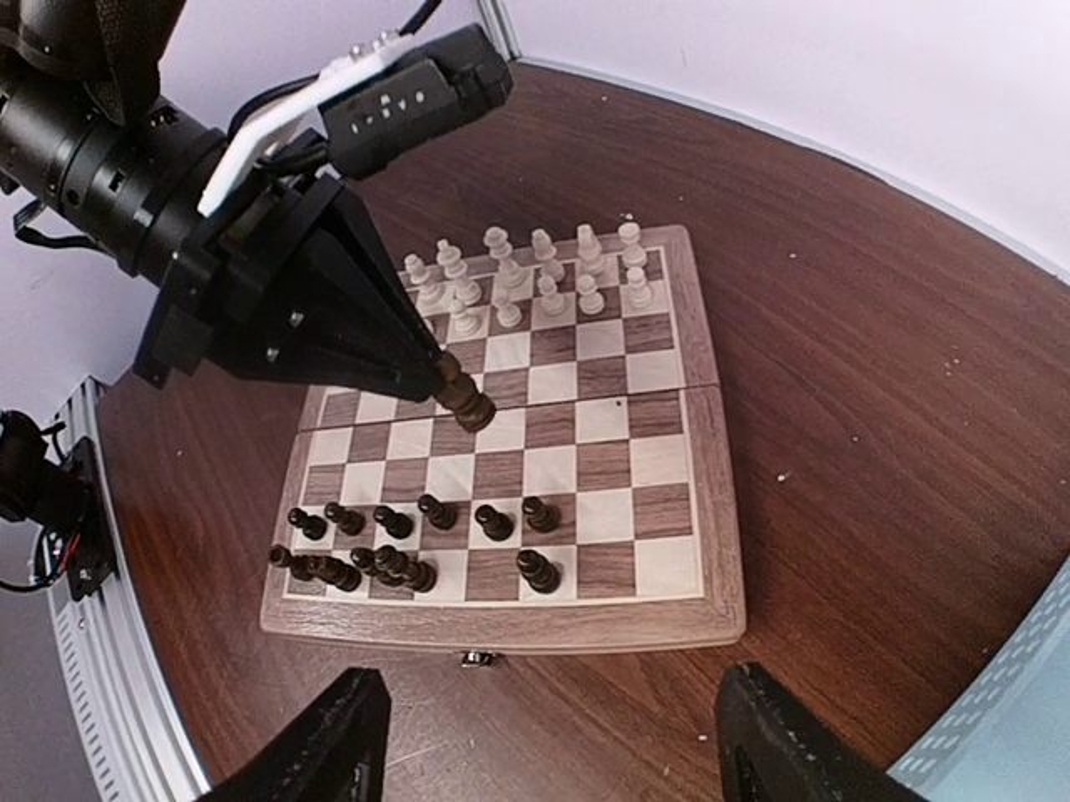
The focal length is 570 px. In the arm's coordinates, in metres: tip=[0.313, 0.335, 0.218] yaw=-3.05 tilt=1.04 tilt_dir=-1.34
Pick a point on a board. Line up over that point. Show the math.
Board: pixel (607, 430)
Going straight down, the gripper lands at: (651, 722)
Error right in the image ≈ -0.009 m
Error up in the image ≈ 0.162 m
Image right, in the arm's axes = (cos(yaw), sin(yaw)) = (cos(-3.05), sin(-3.05)) = (-0.996, -0.091)
Image up, in the arm's axes = (-sin(yaw), cos(yaw)) = (0.091, -0.996)
Move = error right × image right + error up × image up = -0.009 × (-0.996, -0.091) + 0.162 × (0.091, -0.996) = (0.024, -0.161) m
Target = tip + move = (0.313, 0.335) + (0.024, -0.161) = (0.337, 0.174) m
Distance to move = √(0.024² + (-0.161)²) = 0.163 m
Already lined up (within 0.02 m)? 0.163 ≥ 0.02, so no
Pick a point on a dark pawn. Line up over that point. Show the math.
Dark pawn: pixel (540, 572)
Going straight down, the gripper lands at: (651, 722)
Error right in the image ≈ -0.042 m
Error up in the image ≈ 0.073 m
Image right, in the arm's axes = (cos(yaw), sin(yaw)) = (cos(-3.05), sin(-3.05)) = (-0.996, -0.091)
Image up, in the arm's axes = (-sin(yaw), cos(yaw)) = (0.091, -0.996)
Move = error right × image right + error up × image up = -0.042 × (-0.996, -0.091) + 0.073 × (0.091, -0.996) = (0.048, -0.069) m
Target = tip + move = (0.313, 0.335) + (0.048, -0.069) = (0.361, 0.266) m
Distance to move = √(0.048² + (-0.069)²) = 0.084 m
Already lined up (within 0.02 m)? 0.084 ≥ 0.02, so no
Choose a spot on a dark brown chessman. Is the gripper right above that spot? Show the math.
Dark brown chessman: pixel (346, 518)
Going straight down, the gripper lands at: (651, 722)
Error right in the image ≈ -0.165 m
Error up in the image ≈ 0.118 m
Image right, in the arm's axes = (cos(yaw), sin(yaw)) = (cos(-3.05), sin(-3.05)) = (-0.996, -0.091)
Image up, in the arm's axes = (-sin(yaw), cos(yaw)) = (0.091, -0.996)
Move = error right × image right + error up × image up = -0.165 × (-0.996, -0.091) + 0.118 × (0.091, -0.996) = (0.175, -0.103) m
Target = tip + move = (0.313, 0.335) + (0.175, -0.103) = (0.488, 0.232) m
Distance to move = √(0.175² + (-0.103)²) = 0.203 m
Lined up (within 0.02 m)? 0.203 ≥ 0.02, so no
